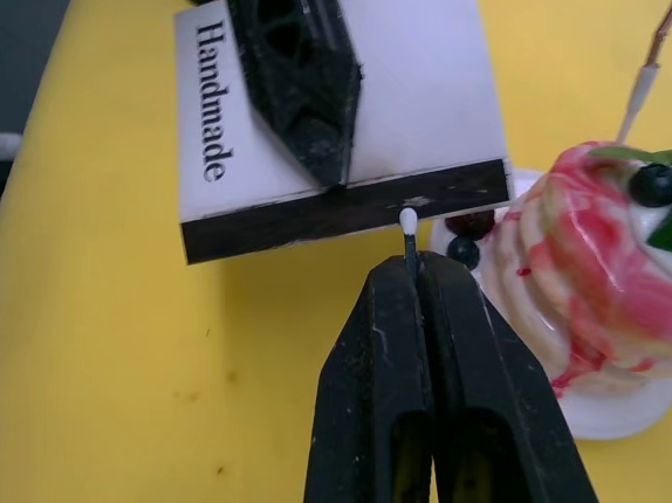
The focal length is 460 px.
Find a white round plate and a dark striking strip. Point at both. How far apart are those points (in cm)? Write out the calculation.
White round plate: pixel (597, 418), depth: about 17.0 cm
Dark striking strip: pixel (474, 186), depth: about 11.1 cm
Offset in the image plane: about 10.1 cm
Depth offset = 17.0 - 11.1 = 5.9 cm
Distance = sqrt(offset in the image plane^2 + depth offset^2) = sqrt(10.1^2 + 5.9^2) = 11.7 cm
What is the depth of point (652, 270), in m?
0.14
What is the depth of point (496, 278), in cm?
17.7
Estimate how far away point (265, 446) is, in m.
0.14
